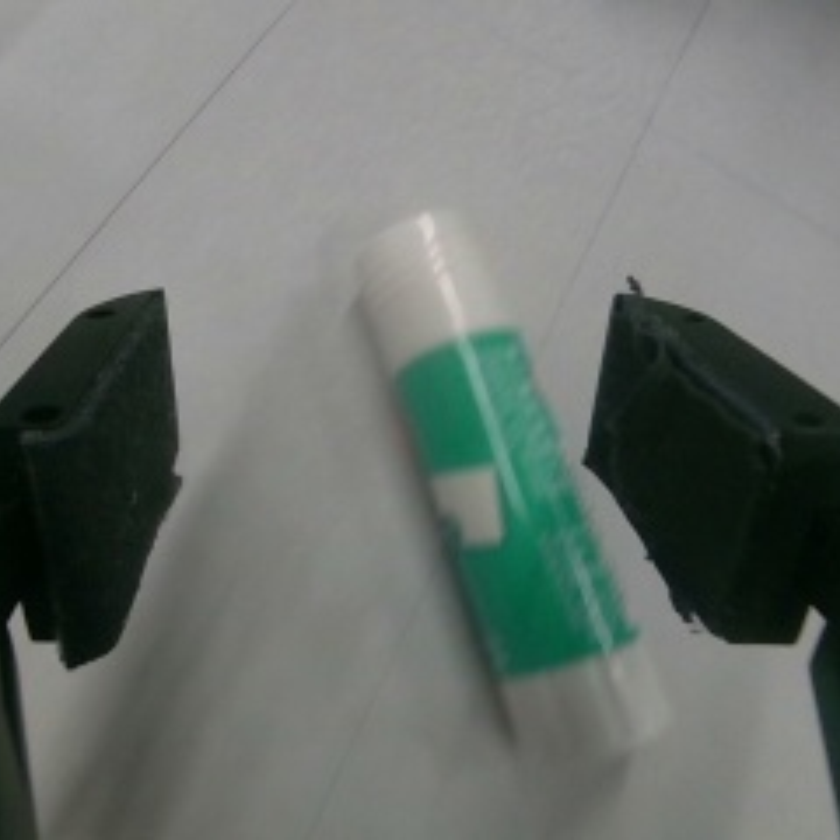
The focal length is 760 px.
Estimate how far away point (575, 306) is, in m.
0.17
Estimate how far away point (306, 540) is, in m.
0.14
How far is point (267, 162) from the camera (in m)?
0.17
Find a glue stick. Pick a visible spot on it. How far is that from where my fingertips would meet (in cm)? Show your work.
Where the fingertips would meet: at (369, 387), depth ≈ 10.8 cm
Glue stick: at (579, 691), depth ≈ 12.2 cm
Ahead = object depth − fingertip depth = 12.2 − 10.8 = 1.4 cm
Right of the fingertips ≈ 3.4 cm
Down from the fingertips ≈ 4.8 cm
Straight-line distance = √(ahead² + right² + down²) = √(1.4² + 3.4² + 4.8²) = 6.0 cm
